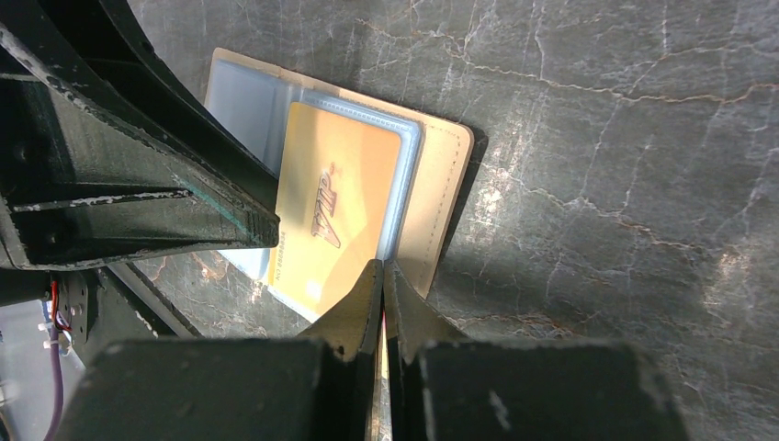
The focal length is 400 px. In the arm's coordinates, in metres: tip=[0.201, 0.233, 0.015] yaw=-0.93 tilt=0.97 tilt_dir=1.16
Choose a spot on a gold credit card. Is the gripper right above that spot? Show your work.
Gold credit card: pixel (339, 156)
Where the gripper would land: (396, 264)
Offset right in the picture ≈ -0.018 m
Offset up in the picture ≈ 0.042 m
Picture right, in the arm's axes = (cos(yaw), sin(yaw)) = (cos(-0.93), sin(-0.93)) = (0.598, -0.802)
Picture up, in the arm's axes = (-sin(yaw), cos(yaw)) = (0.802, 0.598)
Move = offset right * picture right + offset up * picture up = -0.018 * (0.598, -0.802) + 0.042 * (0.802, 0.598) = (0.023, 0.040) m
New position = tip + move = (0.201, 0.233) + (0.023, 0.040) = (0.224, 0.273) m
Distance to move = sqrt(0.023^2 + 0.040^2) = 0.046 m
Lined up (within 0.02 m)? 0.046 >= 0.02, so no
